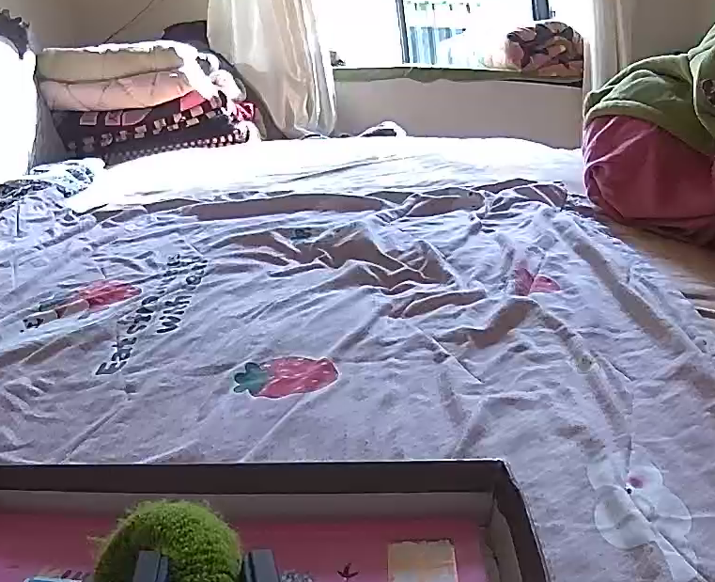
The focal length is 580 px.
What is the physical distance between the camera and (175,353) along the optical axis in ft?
1.468

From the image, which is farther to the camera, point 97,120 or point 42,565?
point 97,120

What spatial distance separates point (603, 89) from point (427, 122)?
5.935ft

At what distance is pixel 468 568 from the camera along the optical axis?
23.6 centimetres

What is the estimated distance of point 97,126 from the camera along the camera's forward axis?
1.698m

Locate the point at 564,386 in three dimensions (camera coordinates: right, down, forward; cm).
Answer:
(14.9, 6.0, 39.1)

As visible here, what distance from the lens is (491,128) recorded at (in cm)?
275.5

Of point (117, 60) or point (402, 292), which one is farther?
point (117, 60)

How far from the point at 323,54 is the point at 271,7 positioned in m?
0.315

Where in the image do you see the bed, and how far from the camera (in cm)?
(403,328), 48.6 cm

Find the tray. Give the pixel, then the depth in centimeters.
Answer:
(517, 513), 24.0 centimeters

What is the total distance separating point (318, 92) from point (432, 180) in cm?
169.3

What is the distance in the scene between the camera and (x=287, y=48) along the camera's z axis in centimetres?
239.4

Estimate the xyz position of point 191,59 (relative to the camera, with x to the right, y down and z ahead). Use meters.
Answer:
(-0.501, -0.798, 1.784)

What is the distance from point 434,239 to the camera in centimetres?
67.0

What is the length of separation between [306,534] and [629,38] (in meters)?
2.957

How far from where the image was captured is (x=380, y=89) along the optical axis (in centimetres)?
267.2

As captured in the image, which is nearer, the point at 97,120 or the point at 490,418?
the point at 490,418

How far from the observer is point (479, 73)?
2.687m
